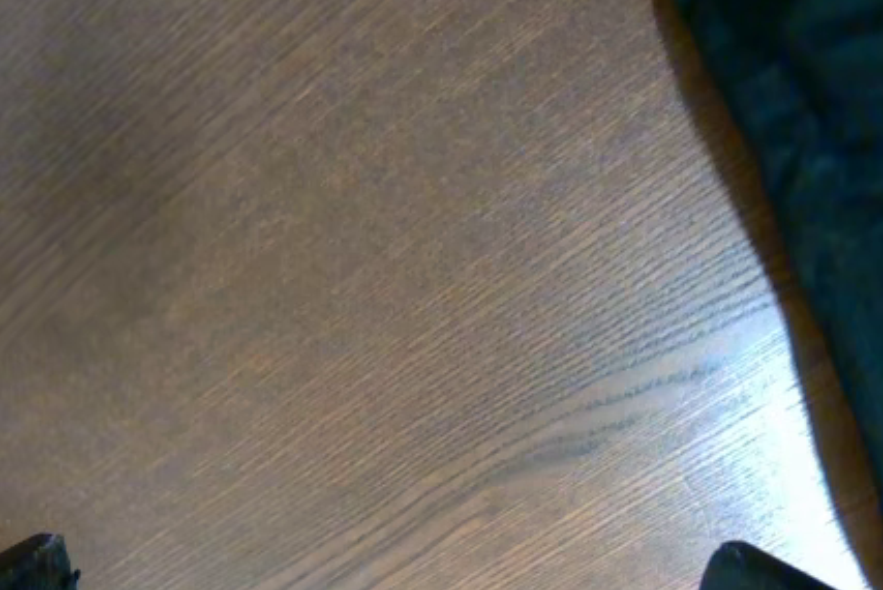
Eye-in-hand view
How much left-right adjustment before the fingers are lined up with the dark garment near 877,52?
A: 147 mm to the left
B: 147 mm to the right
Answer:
B
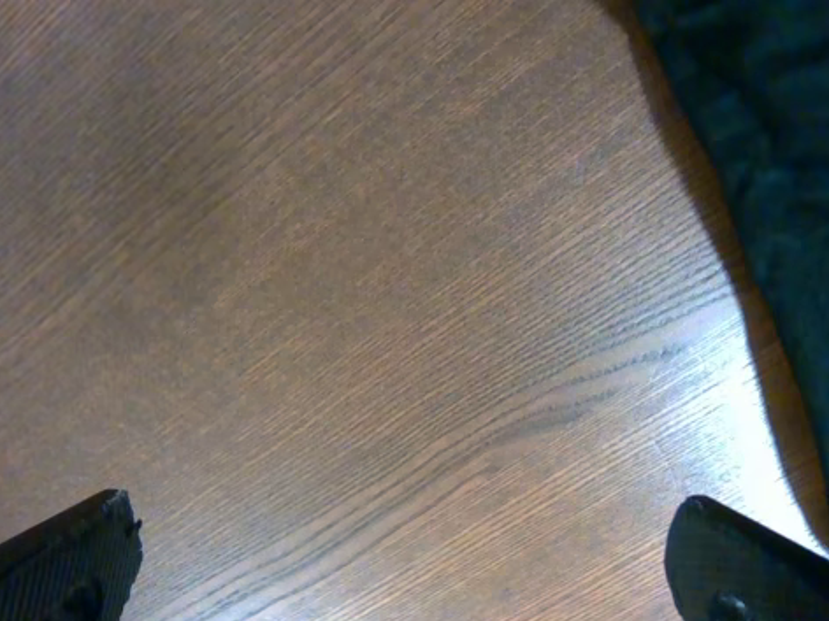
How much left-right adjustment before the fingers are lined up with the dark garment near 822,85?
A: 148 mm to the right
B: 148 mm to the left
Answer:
A
